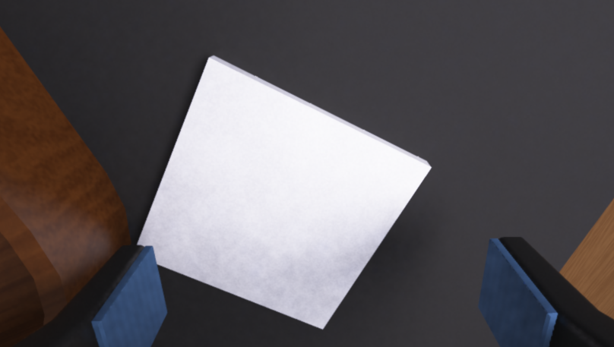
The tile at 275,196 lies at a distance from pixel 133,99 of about 5.1 centimeters.
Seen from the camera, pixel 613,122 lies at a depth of 11.5 centimeters.
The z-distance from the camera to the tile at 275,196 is 12.1 centimeters.
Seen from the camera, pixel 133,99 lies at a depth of 11.6 centimeters.
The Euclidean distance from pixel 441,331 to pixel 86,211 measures 13.0 centimeters.
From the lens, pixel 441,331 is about 14.8 centimeters away.
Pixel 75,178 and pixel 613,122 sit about 15.9 centimeters from each other.
